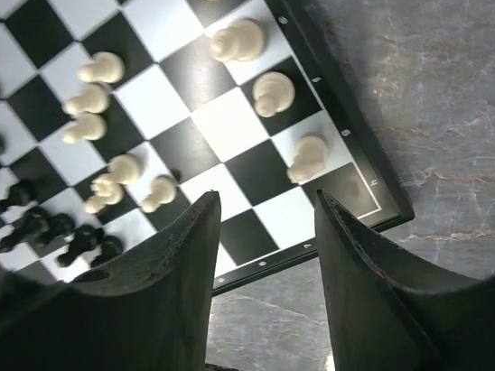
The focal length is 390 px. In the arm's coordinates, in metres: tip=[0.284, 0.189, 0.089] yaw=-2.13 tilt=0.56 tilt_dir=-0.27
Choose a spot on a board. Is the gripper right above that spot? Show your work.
Board: at (43, 19)
Spot straight below the gripper: (288, 148)
Gap right in the image ≈ -0.131 m
Gap up in the image ≈ 0.066 m
Image right, in the arm's axes = (cos(yaw), sin(yaw)) = (cos(-2.13), sin(-2.13)) = (-0.531, -0.848)
Image up, in the arm's axes = (-sin(yaw), cos(yaw)) = (0.848, -0.531)
Move = gap right × image right + gap up × image up = -0.131 × (-0.531, -0.848) + 0.066 × (0.848, -0.531) = (0.126, 0.076) m
Goal = tip + move = (0.284, 0.189) + (0.126, 0.076) = (0.410, 0.265) m
Distance to move = √(0.126² + 0.076²) = 0.147 m
Lined up (within 0.02 m)? 0.147 ≥ 0.02, so no
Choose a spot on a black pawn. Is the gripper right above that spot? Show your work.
Black pawn: at (88, 235)
Spot straight below the gripper: (288, 148)
Gap right in the image ≈ -0.126 m
Gap up in the image ≈ -0.064 m
Image right, in the arm's axes = (cos(yaw), sin(yaw)) = (cos(-2.13), sin(-2.13)) = (-0.531, -0.848)
Image up, in the arm's axes = (-sin(yaw), cos(yaw)) = (0.848, -0.531)
Move = gap right × image right + gap up × image up = -0.126 × (-0.531, -0.848) + (-0.064) × (0.848, -0.531) = (0.013, 0.141) m
Goal = tip + move = (0.284, 0.189) + (0.013, 0.141) = (0.297, 0.330) m
Distance to move = √(0.013² + 0.141²) = 0.142 m
Lined up (within 0.02 m)? 0.142 ≥ 0.02, so no
